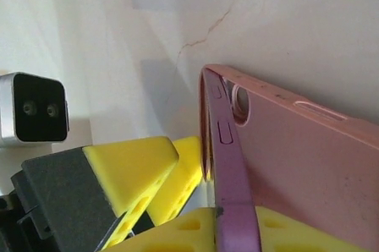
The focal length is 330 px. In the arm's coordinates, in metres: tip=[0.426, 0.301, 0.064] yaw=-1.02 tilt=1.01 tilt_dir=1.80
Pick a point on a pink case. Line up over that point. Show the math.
Pink case: at (343, 181)
Spot straight below the gripper: (321, 194)
Offset right in the picture ≈ 0.010 m
Offset up in the picture ≈ 0.008 m
Picture right, in the arm's axes = (cos(yaw), sin(yaw)) = (cos(-1.02), sin(-1.02)) = (0.523, -0.852)
Picture up, in the arm's axes = (-sin(yaw), cos(yaw)) = (0.852, 0.523)
Move = offset right × picture right + offset up × picture up = 0.010 × (0.523, -0.852) + 0.008 × (0.852, 0.523) = (0.012, -0.004) m
Target = tip + move = (0.426, 0.301) + (0.012, -0.004) = (0.438, 0.297) m
Length of the move = √(0.012² + (-0.004)²) = 0.013 m
Lined up to begin with (within 0.02 m)? 0.013 < 0.02, so yes
